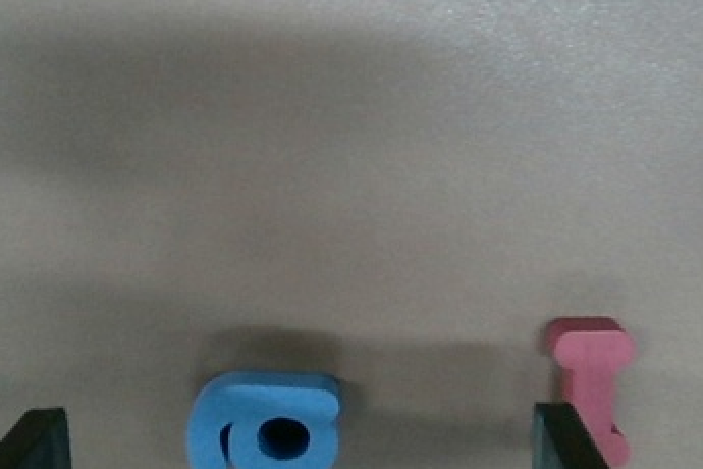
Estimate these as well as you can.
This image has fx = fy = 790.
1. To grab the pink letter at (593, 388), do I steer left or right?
Right
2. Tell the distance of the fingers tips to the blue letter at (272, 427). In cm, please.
1.2 cm
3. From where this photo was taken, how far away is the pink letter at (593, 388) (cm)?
16.5 cm
